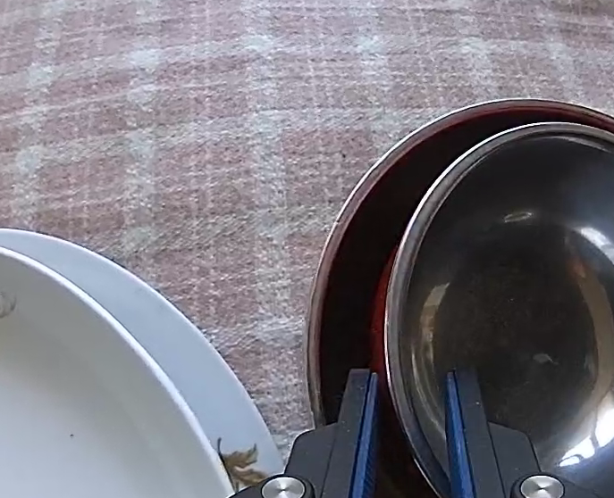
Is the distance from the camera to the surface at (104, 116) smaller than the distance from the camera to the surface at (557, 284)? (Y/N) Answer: N
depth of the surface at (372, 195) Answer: Around 13 cm
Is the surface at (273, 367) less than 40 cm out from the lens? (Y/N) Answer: Y
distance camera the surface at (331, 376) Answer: Around 12 cm
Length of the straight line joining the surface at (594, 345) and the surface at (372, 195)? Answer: Around 9 cm
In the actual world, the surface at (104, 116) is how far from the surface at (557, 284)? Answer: Around 18 cm
